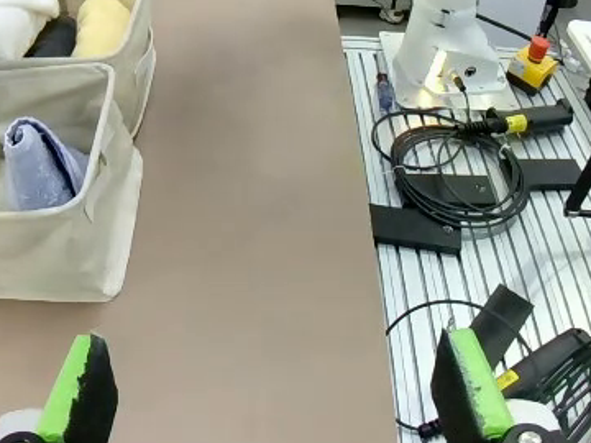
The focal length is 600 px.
Is the spot at (524,222) at less than 200 centimetres from the camera? (Y/N)
Y
Is the spot at (135,366) at less than 27 centimetres from the camera? (Y/N)
N
Is the spot at (115,146) at less than 37 centimetres from the camera? (Y/N)
N
Is the spot at (380,307) at less than 100 centimetres from the camera? (Y/N)
Y
